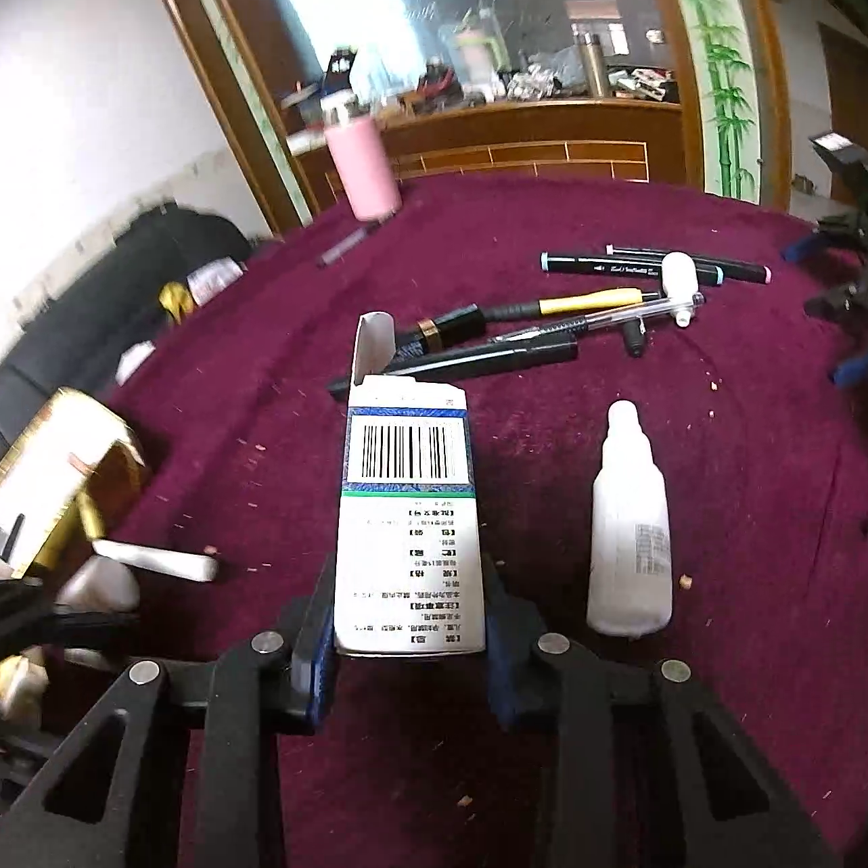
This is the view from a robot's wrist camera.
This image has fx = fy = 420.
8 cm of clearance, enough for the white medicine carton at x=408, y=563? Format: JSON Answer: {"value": true}
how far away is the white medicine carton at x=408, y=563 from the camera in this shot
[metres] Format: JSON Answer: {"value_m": 0.096}
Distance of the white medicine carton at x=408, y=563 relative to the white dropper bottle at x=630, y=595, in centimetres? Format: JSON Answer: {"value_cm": 7.4}
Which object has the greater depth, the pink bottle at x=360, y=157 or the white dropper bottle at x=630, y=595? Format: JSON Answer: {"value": "pink bottle"}
